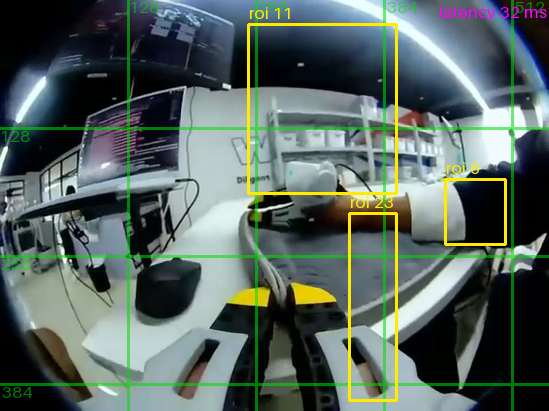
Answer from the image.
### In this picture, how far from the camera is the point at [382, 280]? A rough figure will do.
13 centimeters

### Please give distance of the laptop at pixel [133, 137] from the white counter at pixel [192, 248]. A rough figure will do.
31 centimeters

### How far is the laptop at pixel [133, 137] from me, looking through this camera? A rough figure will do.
31 centimeters

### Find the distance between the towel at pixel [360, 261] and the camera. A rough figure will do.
17 centimeters

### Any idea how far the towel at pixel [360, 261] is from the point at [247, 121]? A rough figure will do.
308 centimeters

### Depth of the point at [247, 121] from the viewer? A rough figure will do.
282 centimeters

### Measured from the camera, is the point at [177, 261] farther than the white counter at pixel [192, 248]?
no

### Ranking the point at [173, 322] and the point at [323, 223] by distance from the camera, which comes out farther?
the point at [323, 223]

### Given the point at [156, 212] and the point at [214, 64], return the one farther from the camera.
the point at [156, 212]

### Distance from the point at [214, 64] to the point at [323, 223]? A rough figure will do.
56 centimeters

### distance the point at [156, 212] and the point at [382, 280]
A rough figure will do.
275 centimeters

